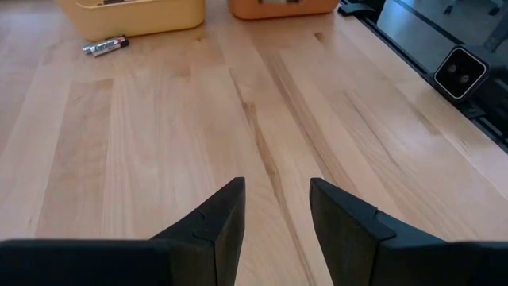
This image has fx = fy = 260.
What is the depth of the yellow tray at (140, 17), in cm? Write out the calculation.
True size ≈ 17.4 cm
Opposite edges: (69, 20), (202, 20)
Size in pixels = 202 − 69 = 133 px
Depth = focal length × true size ÷ size in pixels = 260 × 17.4 ÷ 133 = 34.0 cm
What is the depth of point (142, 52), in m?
0.349
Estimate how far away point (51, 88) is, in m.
0.300
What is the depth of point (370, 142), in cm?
25.5
